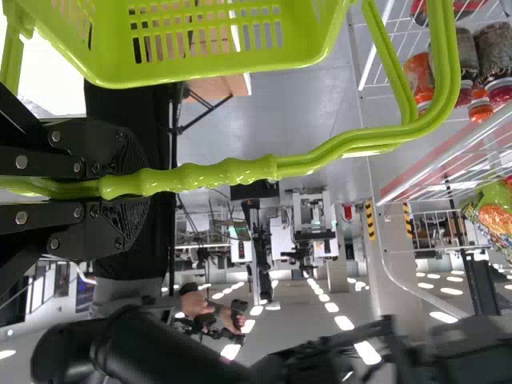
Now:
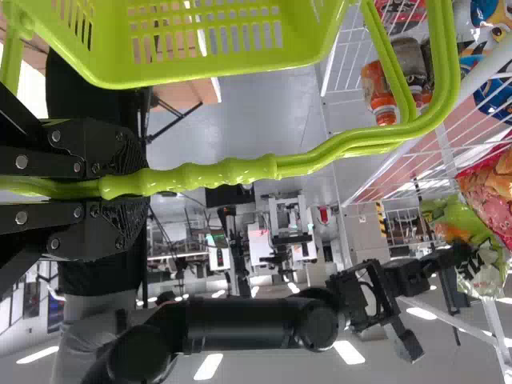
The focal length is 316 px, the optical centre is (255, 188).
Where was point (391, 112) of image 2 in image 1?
hidden
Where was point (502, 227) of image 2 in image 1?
out of view
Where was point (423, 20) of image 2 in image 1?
[478, 9]
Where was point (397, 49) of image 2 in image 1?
hidden
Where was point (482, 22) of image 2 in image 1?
out of view
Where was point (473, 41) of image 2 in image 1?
out of view
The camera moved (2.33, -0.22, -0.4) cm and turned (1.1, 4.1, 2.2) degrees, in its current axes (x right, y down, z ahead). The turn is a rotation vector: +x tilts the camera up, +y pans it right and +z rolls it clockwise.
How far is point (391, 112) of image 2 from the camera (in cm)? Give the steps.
Same point in image 1: hidden, so can't triangulate
Depth ≈ 60.7 cm
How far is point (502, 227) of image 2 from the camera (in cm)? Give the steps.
Same point in image 1: out of view, so can't triangulate
Depth ≈ 43.4 cm
